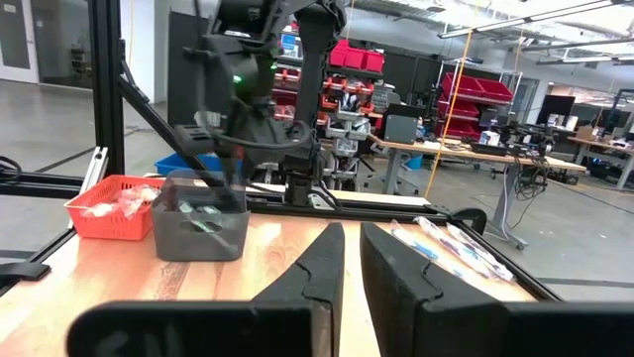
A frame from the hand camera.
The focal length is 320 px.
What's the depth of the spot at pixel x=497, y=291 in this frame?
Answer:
50.2 centimetres.
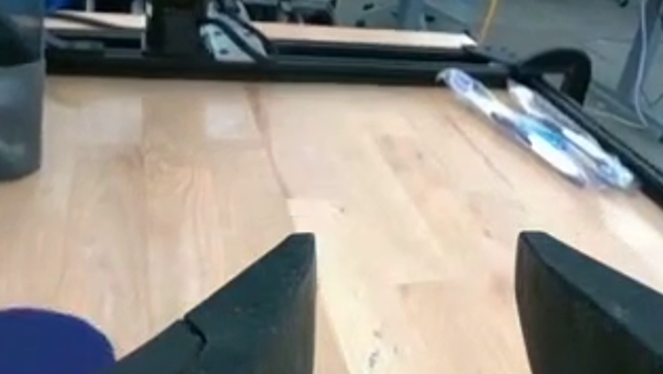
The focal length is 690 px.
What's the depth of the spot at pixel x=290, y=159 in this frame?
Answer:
51.7 centimetres.
